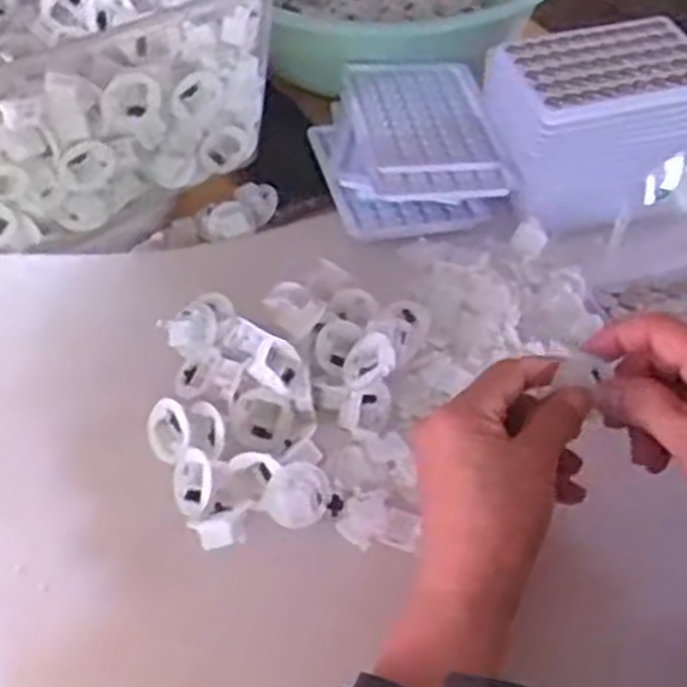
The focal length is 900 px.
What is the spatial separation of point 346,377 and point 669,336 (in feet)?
0.56

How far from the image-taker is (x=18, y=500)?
17.23 inches

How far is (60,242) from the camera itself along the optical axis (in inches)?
21.39

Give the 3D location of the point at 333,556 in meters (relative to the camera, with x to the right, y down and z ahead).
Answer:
(-0.005, 0.104, 0.445)

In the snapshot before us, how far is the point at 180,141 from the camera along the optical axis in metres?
0.54

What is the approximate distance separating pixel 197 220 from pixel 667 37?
1.090ft

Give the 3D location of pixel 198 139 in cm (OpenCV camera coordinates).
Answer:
(-8.8, -12.4, 54.6)

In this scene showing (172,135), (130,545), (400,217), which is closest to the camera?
(130,545)

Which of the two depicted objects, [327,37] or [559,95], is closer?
[559,95]

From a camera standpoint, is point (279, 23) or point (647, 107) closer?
point (647, 107)

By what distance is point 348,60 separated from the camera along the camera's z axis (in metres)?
0.66

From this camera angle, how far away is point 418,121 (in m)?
0.61

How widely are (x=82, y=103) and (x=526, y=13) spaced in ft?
1.10

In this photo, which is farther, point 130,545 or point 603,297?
point 603,297

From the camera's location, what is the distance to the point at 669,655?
42.8 cm

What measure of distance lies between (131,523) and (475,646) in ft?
0.60

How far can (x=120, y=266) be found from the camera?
1.777ft

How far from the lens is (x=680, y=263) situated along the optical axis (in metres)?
0.57

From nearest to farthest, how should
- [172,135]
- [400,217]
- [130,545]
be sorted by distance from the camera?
[130,545] → [172,135] → [400,217]

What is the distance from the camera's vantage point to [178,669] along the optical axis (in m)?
0.41

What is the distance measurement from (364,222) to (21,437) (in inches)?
10.20

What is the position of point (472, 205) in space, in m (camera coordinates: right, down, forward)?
(0.084, -0.090, 0.586)

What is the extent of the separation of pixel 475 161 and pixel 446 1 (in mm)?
269
